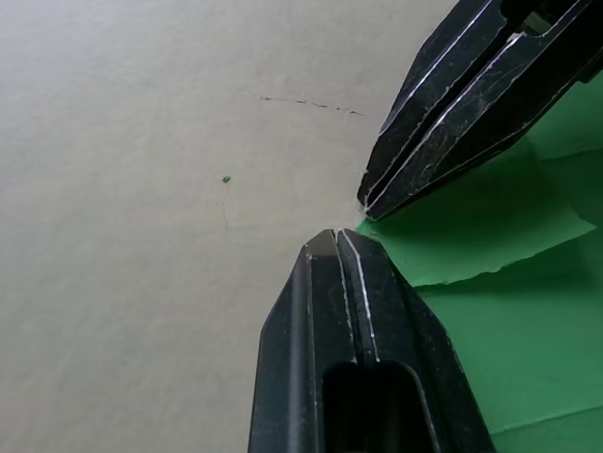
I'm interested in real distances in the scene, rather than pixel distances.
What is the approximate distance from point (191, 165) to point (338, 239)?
0.051m

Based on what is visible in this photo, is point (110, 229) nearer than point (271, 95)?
Yes

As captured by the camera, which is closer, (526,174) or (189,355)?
(189,355)

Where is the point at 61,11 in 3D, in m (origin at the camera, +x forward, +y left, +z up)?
(0.146, 0.088, 0.079)

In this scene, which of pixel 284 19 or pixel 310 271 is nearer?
pixel 310 271

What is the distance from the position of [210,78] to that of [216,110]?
14 mm

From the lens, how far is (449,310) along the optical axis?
96 millimetres

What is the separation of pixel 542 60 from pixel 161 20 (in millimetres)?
126

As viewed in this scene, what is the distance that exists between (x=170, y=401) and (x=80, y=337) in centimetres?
2.6

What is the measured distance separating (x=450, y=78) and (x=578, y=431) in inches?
3.20

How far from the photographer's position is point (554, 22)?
3.43 inches

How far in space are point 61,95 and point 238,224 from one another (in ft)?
0.244

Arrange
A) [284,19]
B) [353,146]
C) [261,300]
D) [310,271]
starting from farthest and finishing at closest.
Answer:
[284,19] > [353,146] > [261,300] > [310,271]

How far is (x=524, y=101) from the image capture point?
84 millimetres

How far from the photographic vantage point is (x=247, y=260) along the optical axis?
0.341 feet

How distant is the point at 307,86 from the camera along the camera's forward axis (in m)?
0.132

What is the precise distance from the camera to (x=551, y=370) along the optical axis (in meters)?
0.091

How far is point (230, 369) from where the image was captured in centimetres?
9.2

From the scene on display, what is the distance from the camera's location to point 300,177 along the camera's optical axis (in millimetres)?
116

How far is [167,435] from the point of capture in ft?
0.280

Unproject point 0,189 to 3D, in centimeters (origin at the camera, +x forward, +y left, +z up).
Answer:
(11.1, 8.3, 1.0)

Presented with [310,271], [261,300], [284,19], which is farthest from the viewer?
[284,19]

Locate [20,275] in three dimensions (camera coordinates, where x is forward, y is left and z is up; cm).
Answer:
(10.0, 6.9, -1.2)
